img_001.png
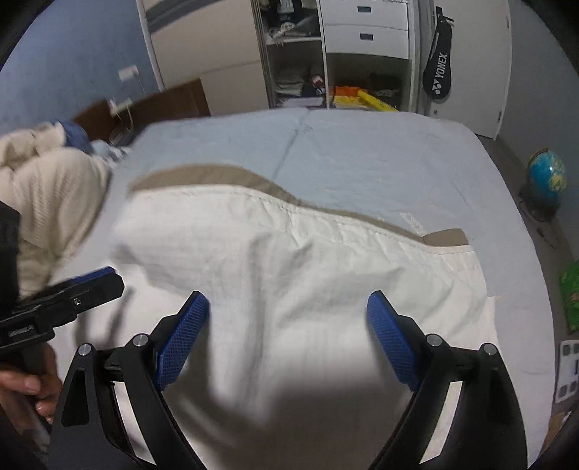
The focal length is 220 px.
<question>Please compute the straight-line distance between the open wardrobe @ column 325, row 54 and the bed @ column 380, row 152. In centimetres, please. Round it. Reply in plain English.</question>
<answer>They're about 98 centimeters apart.</answer>
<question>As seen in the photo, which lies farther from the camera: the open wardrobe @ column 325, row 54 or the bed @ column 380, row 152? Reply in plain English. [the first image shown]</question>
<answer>The open wardrobe is further away.</answer>
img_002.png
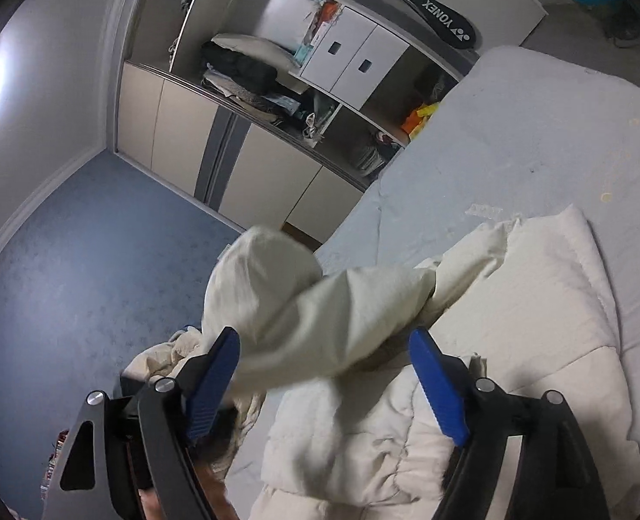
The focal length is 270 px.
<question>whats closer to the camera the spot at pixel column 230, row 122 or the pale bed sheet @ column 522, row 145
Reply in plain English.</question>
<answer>The pale bed sheet @ column 522, row 145 is nearer.</answer>
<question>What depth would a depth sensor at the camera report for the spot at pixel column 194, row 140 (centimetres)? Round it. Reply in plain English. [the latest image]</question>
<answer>It's 159 centimeters away.</answer>
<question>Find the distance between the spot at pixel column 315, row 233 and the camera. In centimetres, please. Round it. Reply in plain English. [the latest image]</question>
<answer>I'd say 189 centimeters.</answer>
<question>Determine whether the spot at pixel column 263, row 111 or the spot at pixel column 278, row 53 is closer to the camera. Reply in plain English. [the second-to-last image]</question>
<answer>The spot at pixel column 263, row 111 is the nearer one.</answer>
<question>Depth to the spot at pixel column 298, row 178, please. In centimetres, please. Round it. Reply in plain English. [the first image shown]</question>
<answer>The depth is 47 centimeters.</answer>
